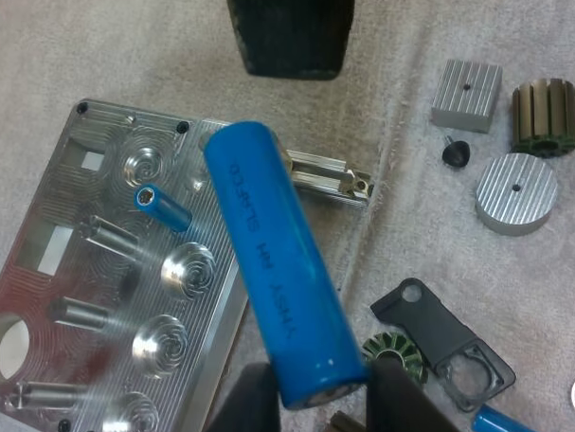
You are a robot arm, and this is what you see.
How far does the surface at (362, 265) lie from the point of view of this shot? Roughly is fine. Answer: Maybe 42 centimeters.
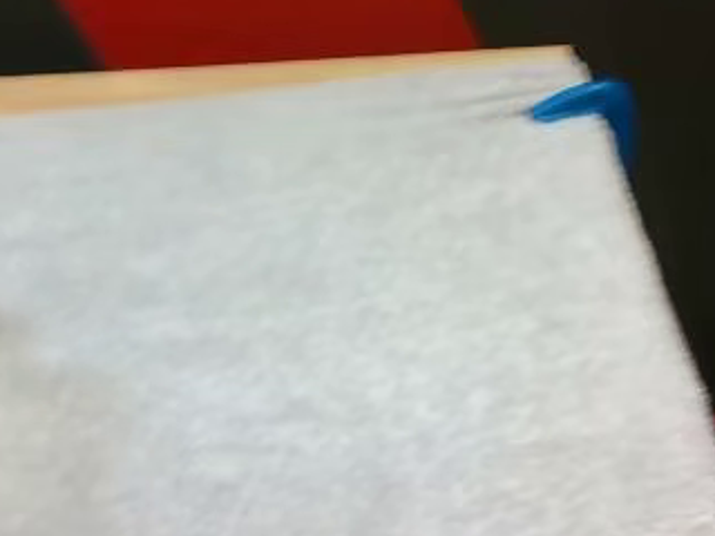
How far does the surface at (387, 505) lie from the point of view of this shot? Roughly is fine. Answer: Maybe 51 centimeters.
